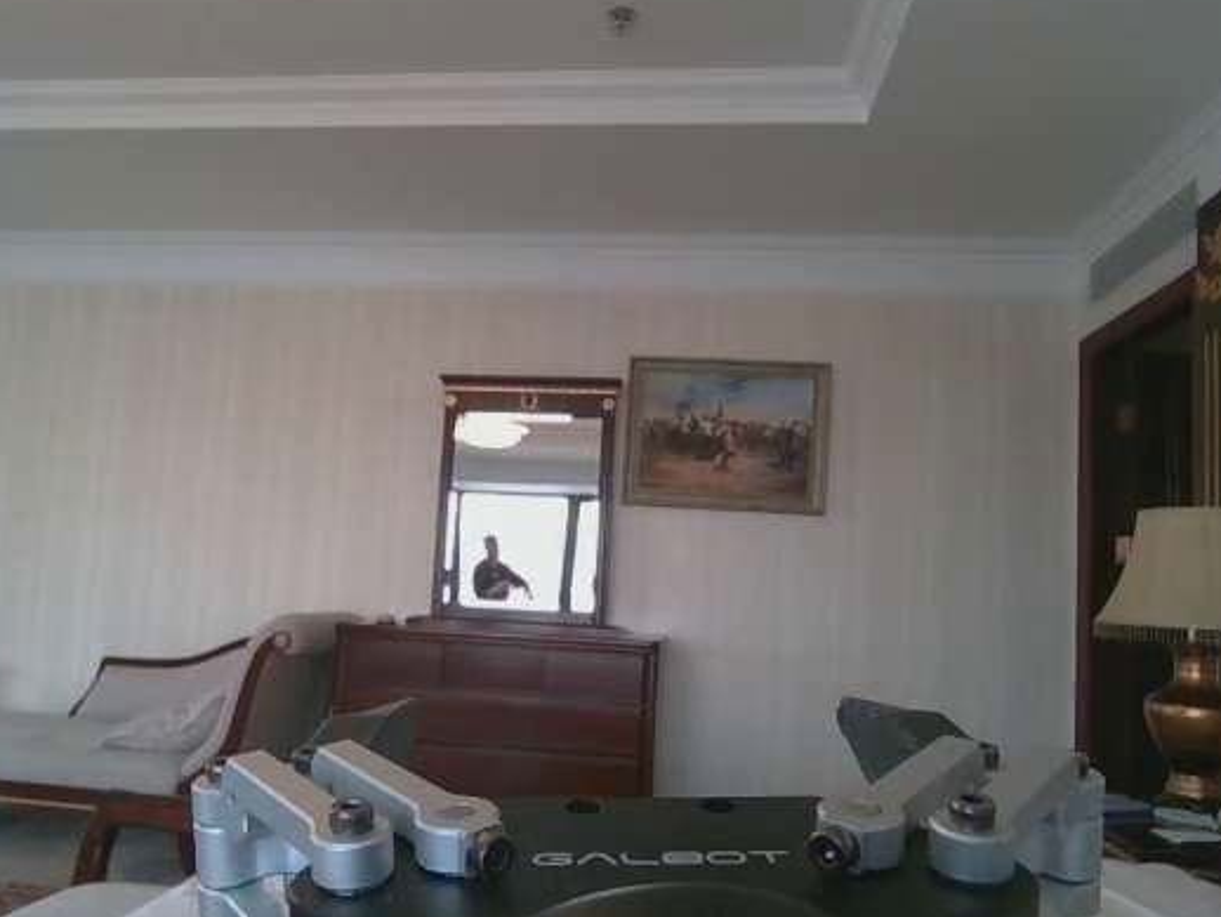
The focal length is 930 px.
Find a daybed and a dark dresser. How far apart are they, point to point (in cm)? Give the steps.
Daybed: at (50, 739), depth ≈ 333.5 cm
Dark dresser: at (496, 706), depth ≈ 327.4 cm
Offset in the image plane ≈ 162.4 cm
Depth offset = 333.5 − 327.4 = 6.1 cm
Total distance = √(offset in the image plane² + depth offset²) = √(162.4² + 6.1²) = 162.5 cm
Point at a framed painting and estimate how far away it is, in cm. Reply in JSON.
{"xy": [724, 432], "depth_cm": 374.9}
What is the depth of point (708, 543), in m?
3.721
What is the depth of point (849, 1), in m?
2.459
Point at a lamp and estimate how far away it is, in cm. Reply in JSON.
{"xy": [1200, 635], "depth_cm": 220.3}
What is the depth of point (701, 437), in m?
3.757
